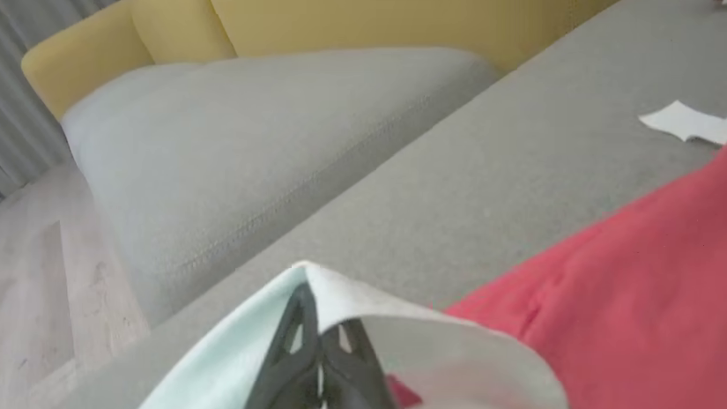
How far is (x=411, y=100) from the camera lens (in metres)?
0.557

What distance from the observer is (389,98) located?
56.1 cm

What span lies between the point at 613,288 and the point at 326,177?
0.374 meters

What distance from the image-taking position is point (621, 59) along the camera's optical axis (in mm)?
353

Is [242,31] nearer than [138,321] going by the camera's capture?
No

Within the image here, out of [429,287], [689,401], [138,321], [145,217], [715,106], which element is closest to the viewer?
[689,401]

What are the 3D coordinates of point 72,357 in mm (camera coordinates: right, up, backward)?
(-711, -369, -941)

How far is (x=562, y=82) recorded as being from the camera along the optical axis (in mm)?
356

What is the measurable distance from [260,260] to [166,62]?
2.184m

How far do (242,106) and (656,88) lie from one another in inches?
21.92

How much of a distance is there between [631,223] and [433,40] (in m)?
0.638

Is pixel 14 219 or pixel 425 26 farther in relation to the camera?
pixel 14 219

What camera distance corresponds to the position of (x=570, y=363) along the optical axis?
0.133 m

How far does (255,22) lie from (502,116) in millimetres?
1050

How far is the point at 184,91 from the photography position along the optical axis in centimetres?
103.2

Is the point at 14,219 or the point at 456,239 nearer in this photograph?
the point at 456,239

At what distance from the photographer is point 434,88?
57.4 cm

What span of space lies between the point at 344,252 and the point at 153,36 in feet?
7.399

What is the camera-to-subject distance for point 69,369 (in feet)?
2.964

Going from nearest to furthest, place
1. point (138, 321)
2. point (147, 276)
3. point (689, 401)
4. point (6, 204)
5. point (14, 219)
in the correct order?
point (689, 401)
point (147, 276)
point (138, 321)
point (14, 219)
point (6, 204)

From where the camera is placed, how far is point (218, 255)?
0.436 meters

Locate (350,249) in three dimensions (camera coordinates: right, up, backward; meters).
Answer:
(-0.008, -0.028, -0.268)

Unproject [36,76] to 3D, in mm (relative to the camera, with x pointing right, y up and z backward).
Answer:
(-1704, 682, -2159)
